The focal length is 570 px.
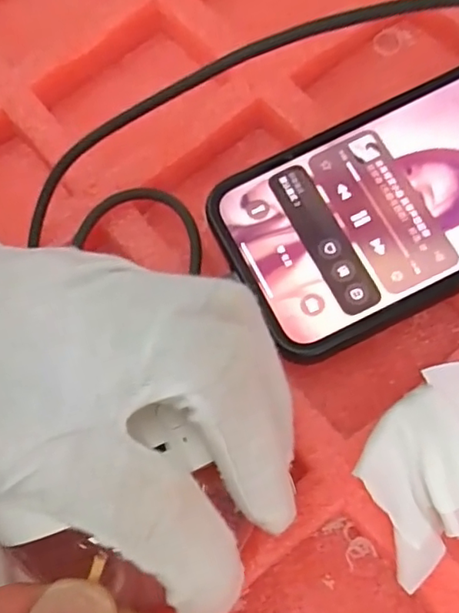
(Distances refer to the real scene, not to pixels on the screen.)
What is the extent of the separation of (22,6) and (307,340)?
0.217 meters

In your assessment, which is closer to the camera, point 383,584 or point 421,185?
point 383,584

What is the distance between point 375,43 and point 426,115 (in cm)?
6.1

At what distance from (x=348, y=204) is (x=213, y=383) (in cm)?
11.2

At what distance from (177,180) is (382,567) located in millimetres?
167

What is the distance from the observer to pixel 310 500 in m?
0.173

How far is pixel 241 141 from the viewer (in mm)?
251

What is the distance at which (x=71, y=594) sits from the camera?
0.119 metres

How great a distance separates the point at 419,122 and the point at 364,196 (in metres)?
0.036

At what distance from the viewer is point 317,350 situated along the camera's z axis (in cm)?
18.4

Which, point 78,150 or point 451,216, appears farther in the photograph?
point 78,150

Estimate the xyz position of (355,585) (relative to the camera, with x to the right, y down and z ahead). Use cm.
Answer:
(4.1, 9.1, 17.2)

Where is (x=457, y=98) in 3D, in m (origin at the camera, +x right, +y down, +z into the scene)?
(0.082, -0.072, 0.216)

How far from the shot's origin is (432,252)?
193 millimetres

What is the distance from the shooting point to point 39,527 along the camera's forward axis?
129mm

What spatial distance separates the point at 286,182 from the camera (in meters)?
0.211

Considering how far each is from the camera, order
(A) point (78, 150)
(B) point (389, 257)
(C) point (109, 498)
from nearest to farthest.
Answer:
(C) point (109, 498) → (B) point (389, 257) → (A) point (78, 150)

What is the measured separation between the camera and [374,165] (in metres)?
0.209

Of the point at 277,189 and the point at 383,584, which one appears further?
the point at 277,189

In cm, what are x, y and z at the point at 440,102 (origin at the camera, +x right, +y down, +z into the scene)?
(7.6, -7.1, 21.7)

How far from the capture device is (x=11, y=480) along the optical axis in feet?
0.371

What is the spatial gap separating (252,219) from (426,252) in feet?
0.198

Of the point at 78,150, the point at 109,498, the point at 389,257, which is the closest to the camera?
the point at 109,498
